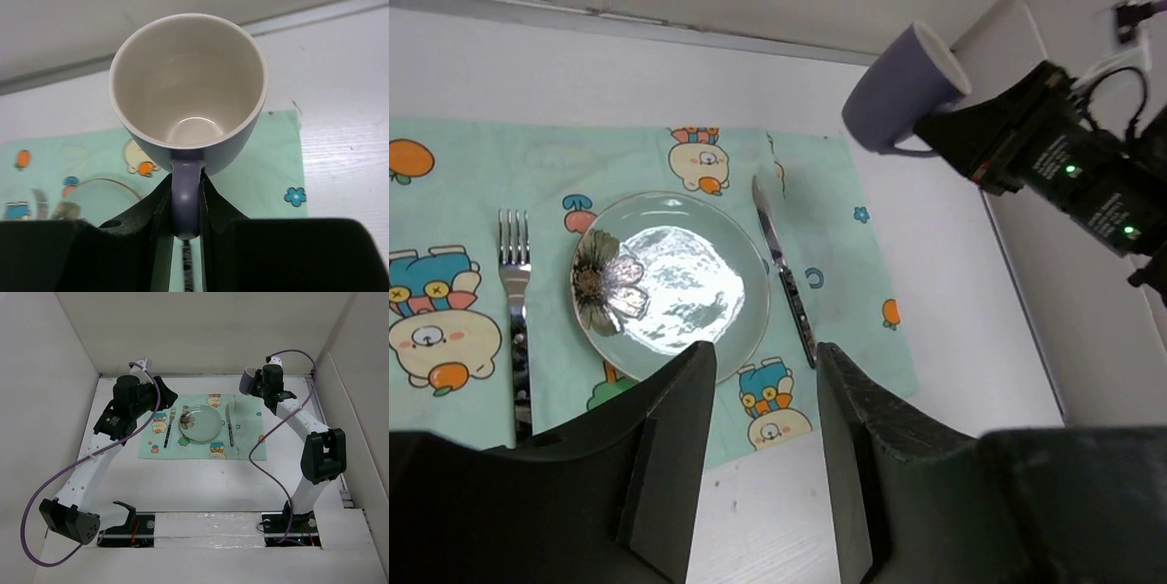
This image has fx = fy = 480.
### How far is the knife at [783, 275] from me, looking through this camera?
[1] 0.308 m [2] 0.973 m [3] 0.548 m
[3]

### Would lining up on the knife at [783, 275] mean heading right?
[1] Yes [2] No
[1]

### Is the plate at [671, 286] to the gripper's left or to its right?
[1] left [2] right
[1]

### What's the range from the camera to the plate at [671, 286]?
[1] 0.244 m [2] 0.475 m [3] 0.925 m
[2]

